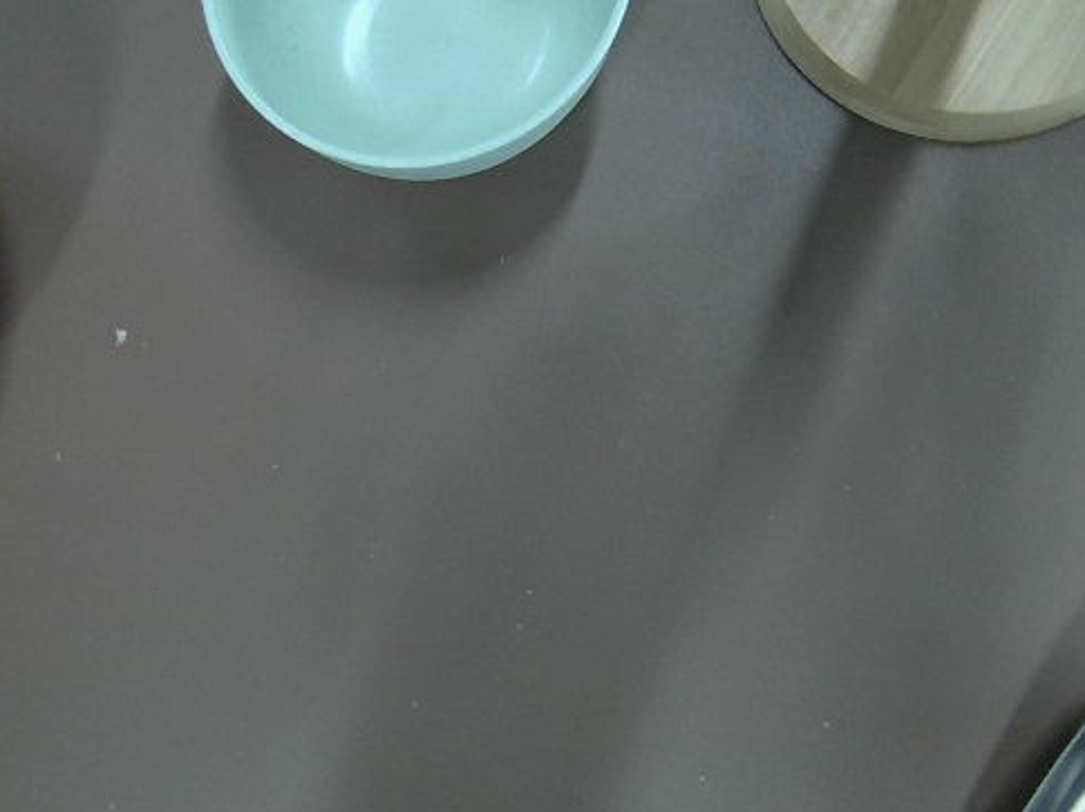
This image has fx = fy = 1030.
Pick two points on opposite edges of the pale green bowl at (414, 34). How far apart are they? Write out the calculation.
True size ≈ 11.6 cm
Opposite edges: (222, 63), (602, 63)
Size in the image = 602 - 222 = 380 px
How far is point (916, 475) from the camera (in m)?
0.34
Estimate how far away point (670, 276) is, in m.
0.35
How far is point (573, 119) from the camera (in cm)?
36.4
